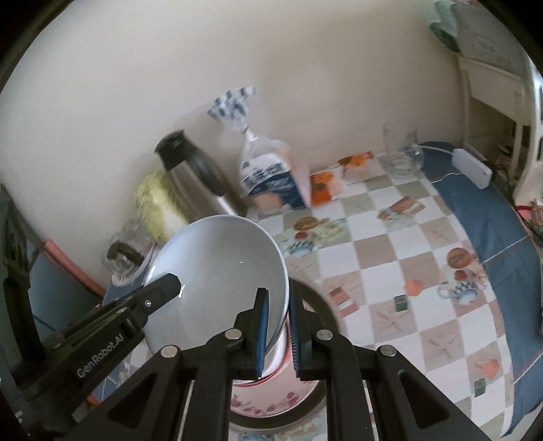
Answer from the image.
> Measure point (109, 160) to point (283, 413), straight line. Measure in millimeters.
roughly 805 mm
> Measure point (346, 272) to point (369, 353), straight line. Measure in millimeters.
roughly 272 mm
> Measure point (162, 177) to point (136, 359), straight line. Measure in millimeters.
roughly 460 mm
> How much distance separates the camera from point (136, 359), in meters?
roughly 0.360 m
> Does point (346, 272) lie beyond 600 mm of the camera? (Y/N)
N
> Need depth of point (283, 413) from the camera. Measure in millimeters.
roughly 174 mm
